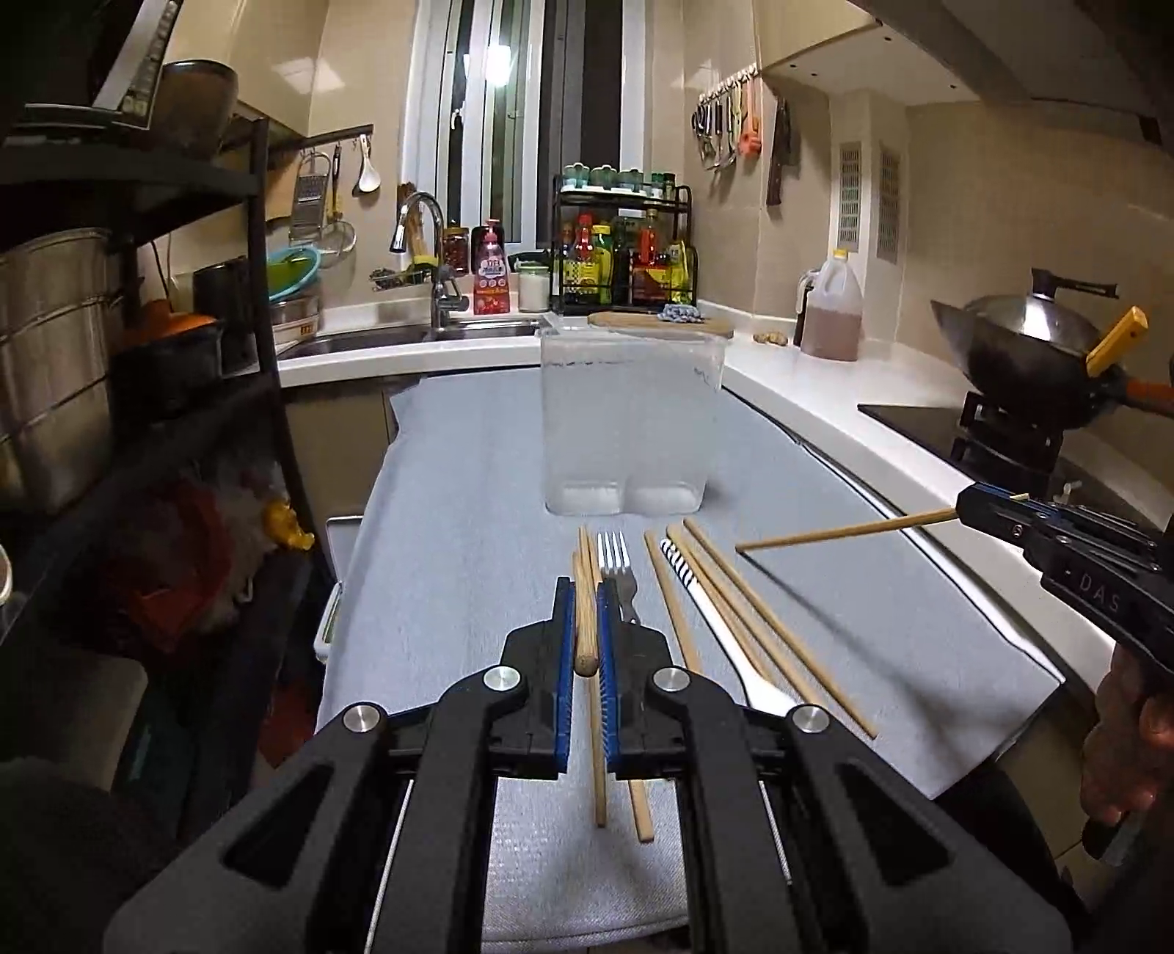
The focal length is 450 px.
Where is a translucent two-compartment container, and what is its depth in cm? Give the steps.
Position in the image: (631, 425)
Endpoints: (542, 414), (718, 416)
Apparent span = √((718 − 542)² + (416 − 414)²) = 176 px
Physical span ≈ 14.9 cm
Depth = focal length × physical span ÷ apparent span = 450 × 14.9 ÷ 176 = 38.1 cm
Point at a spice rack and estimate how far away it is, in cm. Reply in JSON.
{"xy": [624, 249], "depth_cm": 119.9}
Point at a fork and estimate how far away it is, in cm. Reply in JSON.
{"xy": [613, 558], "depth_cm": 34.1}
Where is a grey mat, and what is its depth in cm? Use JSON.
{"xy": [455, 470], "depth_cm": 46.2}
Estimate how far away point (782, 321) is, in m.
0.977
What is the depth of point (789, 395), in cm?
57.1
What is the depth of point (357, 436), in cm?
80.6
